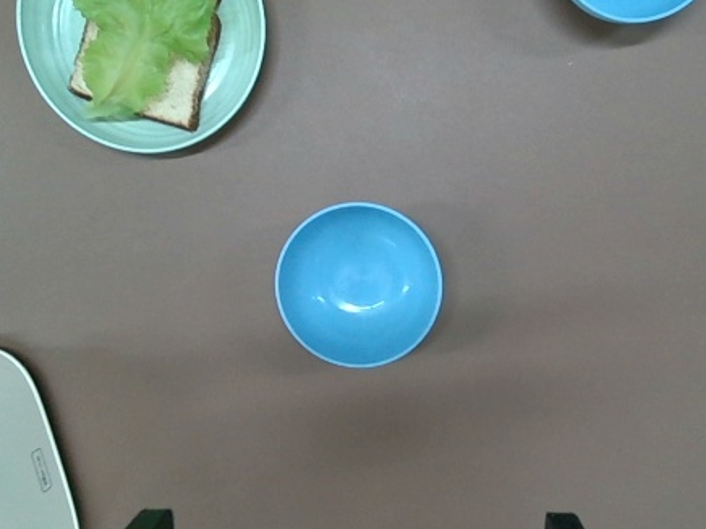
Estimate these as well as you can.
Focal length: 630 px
Prompt: Determine if the blue bowl near (358, 279) sits right or left of the green bowl near (49, 25) in the picture.
[A] right [B] left
Response: A

Prompt: Relative to the green bowl near (49, 25), is the blue bowl near (358, 279) up or down in the image?
[A] up [B] down
Response: B

Prompt: With the gripper camera view in mind, would the blue bowl near (358, 279) be wider than 27 cm?
[A] No [B] Yes
Response: A

